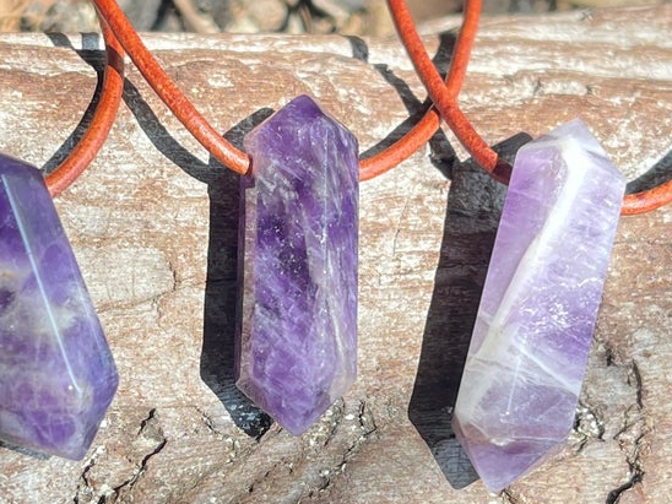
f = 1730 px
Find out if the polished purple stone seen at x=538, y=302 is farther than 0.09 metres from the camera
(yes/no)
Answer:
Yes
